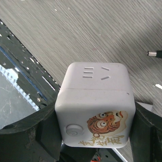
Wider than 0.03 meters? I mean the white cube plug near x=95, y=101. Yes
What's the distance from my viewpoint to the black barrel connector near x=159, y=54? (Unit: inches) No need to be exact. Approx. 6 inches
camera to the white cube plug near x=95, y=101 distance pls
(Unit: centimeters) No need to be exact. Approx. 10 centimeters
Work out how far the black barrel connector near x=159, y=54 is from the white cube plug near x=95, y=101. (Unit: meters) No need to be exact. Approx. 0.10 meters
